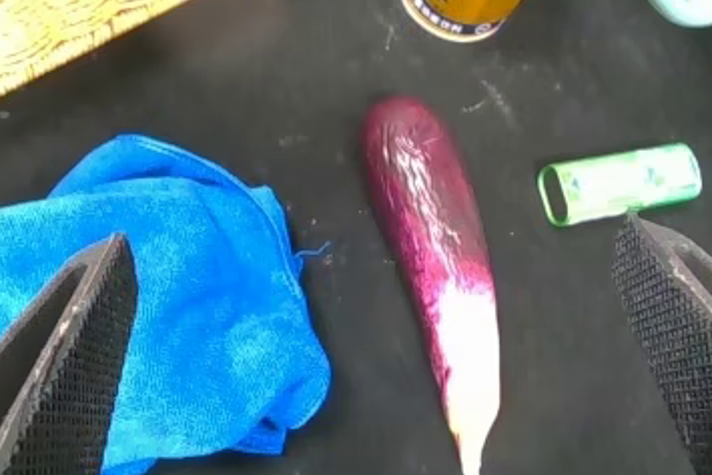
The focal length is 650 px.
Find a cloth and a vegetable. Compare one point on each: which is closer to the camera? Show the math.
Cloth: pixel (195, 323), depth ≈ 24.4 cm
Vegetable: pixel (432, 253), depth ≈ 27.9 cm
Comparison: 24.4 < 27.9
Closer to the camera: cloth
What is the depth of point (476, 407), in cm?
28.1
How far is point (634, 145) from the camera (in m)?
0.35
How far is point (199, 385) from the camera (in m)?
0.23
